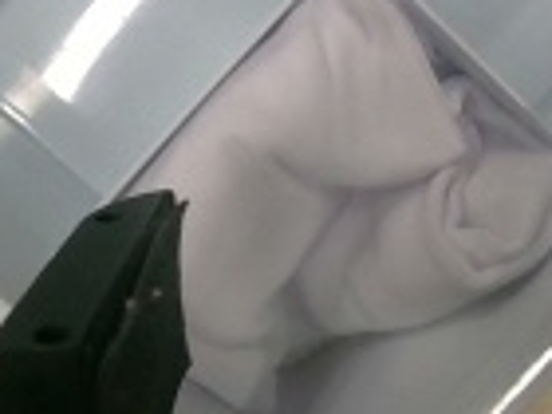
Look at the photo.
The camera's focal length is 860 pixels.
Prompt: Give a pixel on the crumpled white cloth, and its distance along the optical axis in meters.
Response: [368, 203], 0.153 meters

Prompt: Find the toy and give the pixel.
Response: I'd need a view that shows the toy, and this one doesn't.

